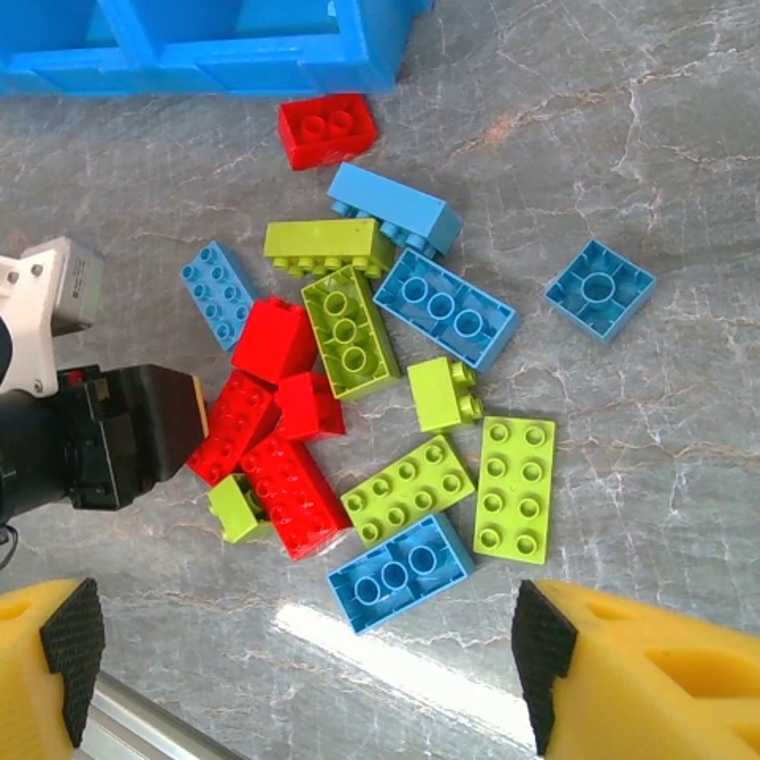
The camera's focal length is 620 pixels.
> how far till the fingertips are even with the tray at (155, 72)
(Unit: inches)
13.7 in
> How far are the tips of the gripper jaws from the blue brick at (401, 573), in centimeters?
21.7 cm
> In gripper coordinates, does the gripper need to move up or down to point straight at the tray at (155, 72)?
up
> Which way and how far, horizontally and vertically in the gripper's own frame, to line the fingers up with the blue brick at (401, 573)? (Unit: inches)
right: 1.8 in, down: 5.6 in
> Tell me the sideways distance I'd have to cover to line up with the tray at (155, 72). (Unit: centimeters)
left: 9.1 cm
